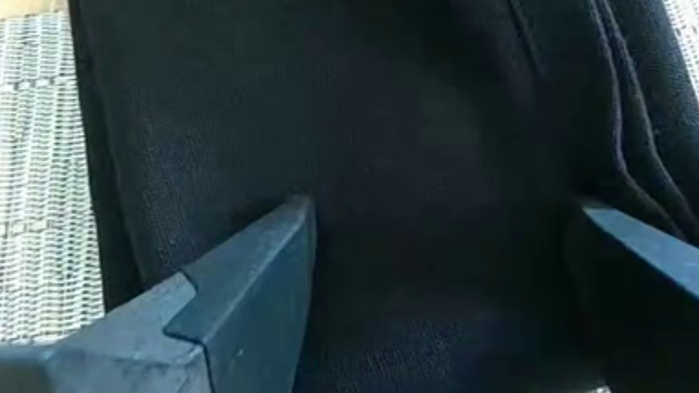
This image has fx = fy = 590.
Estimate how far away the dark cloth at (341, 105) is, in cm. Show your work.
Actual span ≈ 12.0 cm
Edges: (89, 135), (683, 65)
Span in the image = √((683 − 89)² + (135 − 65)²) = 598 px
Distance from the camera = focal length × actual span ÷ span in the image = 590 × 12.0 ÷ 598 = 11.8 cm
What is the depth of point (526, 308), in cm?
10.5
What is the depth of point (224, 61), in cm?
12.2
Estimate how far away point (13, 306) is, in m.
0.11
